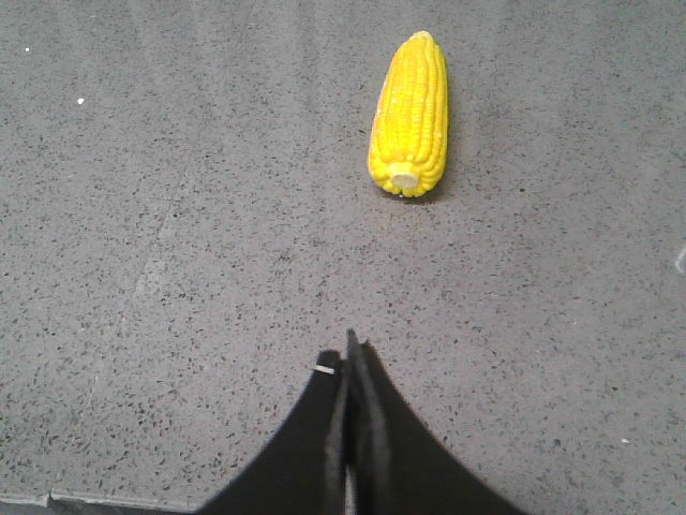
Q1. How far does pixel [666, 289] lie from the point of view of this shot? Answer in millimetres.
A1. 306

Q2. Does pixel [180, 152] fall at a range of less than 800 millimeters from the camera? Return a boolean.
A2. true

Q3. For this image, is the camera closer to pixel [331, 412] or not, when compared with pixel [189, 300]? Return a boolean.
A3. true

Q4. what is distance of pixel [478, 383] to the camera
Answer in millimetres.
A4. 270

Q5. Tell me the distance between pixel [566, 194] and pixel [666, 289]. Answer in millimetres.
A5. 85

